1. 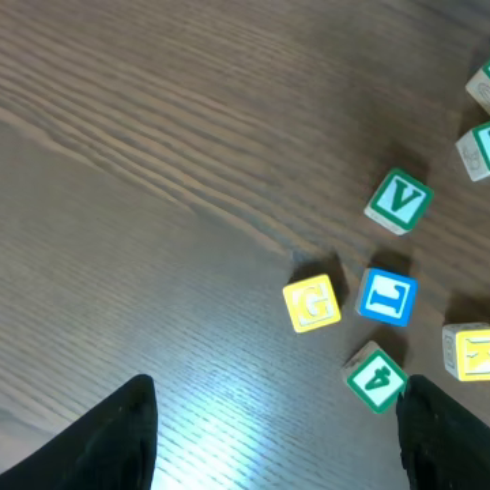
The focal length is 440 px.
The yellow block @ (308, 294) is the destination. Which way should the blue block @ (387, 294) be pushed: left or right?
Left
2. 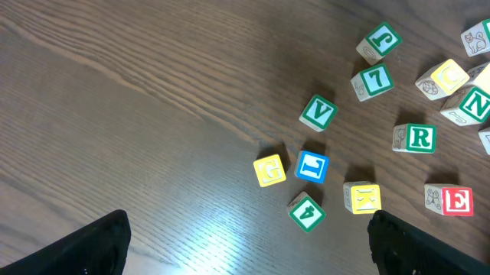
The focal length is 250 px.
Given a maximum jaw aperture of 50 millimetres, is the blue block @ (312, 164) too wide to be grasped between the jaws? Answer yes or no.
No
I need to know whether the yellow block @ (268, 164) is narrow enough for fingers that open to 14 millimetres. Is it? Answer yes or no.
No
